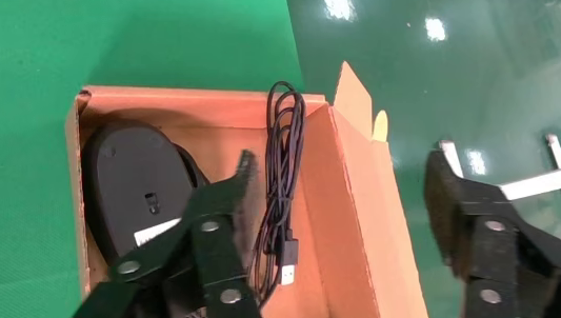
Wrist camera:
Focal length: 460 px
How far away from the viewer does point <280, 100> sit? In centimeters, please. Leave out the unit. -> 32.3
how far away is point <207, 70> from the camera in this shot
In centimeters, please. Leave out the unit. -> 36.8
Report the depth value at point <486, 19>. In centimeters, please. Leave out the unit. -> 225.3
Estimate how far from the lens point <329, 133> is. In centimeters, please. Leave out the unit. -> 35.3
For this photo, is point <51, 232> or point <335, 144> closer to the camera? -> point <51, 232>
Work out how far point <307, 141> is from the camera's viewpoint. In centimeters, please. Leave out the unit. -> 37.3
how far point <486, 19> from point <307, 141>
In centimeters, please. Leave out the unit. -> 225.2
